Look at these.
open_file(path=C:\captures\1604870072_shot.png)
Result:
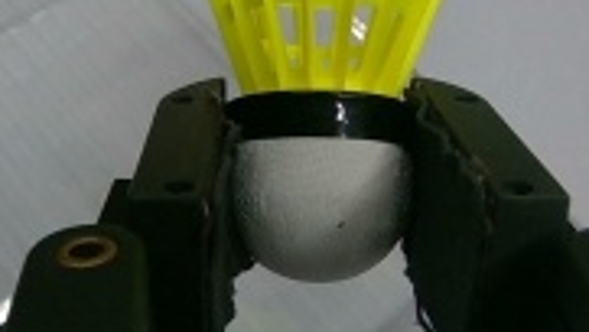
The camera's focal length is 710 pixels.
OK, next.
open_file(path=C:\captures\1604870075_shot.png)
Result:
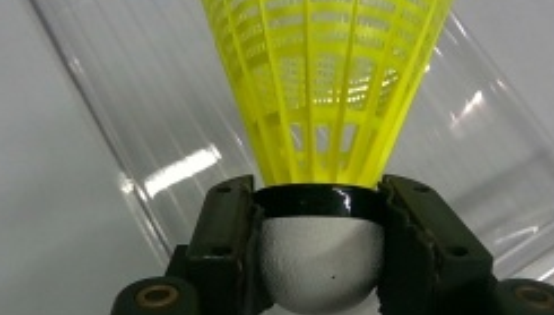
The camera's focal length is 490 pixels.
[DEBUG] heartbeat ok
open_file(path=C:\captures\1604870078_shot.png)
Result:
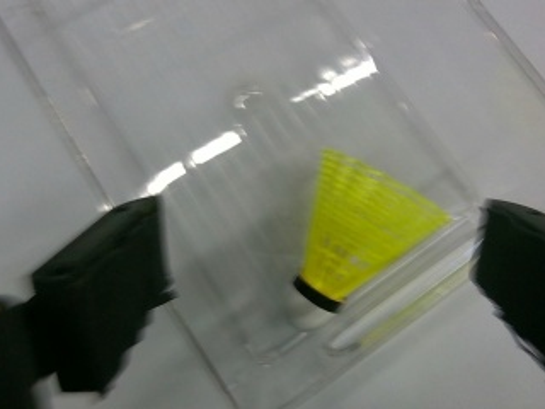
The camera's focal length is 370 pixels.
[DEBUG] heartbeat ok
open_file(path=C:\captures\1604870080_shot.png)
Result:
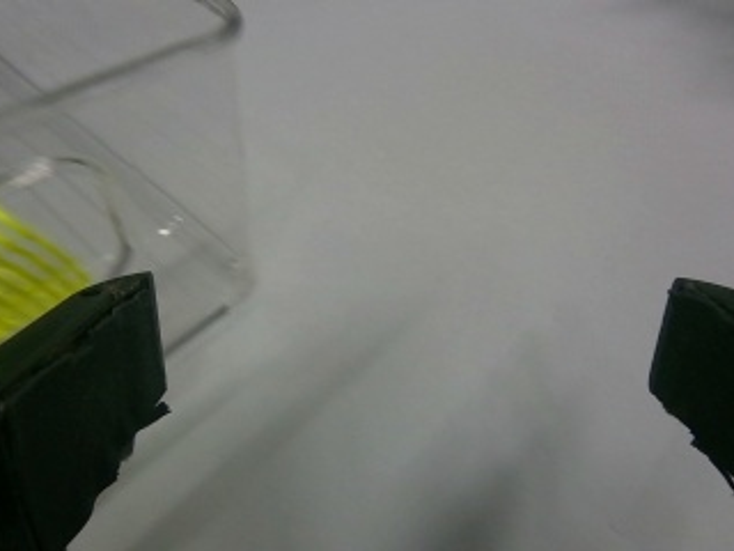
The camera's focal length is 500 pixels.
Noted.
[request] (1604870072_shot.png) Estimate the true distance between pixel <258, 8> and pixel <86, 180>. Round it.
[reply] 0.19 m
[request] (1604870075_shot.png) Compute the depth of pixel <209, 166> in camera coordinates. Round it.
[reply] 0.19 m
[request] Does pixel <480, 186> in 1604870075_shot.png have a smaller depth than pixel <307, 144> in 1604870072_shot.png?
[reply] No
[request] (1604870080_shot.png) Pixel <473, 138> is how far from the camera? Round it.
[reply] 0.21 m
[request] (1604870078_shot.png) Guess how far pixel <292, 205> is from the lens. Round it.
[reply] 0.20 m
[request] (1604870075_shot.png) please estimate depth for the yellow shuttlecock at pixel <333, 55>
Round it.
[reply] 0.09 m
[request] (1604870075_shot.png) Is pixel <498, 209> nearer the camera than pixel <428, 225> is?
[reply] No
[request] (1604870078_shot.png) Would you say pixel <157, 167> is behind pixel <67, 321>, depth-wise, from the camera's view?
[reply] Yes
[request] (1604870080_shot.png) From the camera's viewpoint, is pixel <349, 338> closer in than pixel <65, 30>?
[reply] Yes
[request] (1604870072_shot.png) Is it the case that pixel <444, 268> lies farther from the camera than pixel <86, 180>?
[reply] No
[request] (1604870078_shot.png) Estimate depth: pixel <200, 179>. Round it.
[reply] 0.20 m
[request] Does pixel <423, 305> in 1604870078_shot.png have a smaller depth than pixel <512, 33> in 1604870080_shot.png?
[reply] Yes
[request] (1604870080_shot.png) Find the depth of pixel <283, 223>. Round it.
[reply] 0.17 m
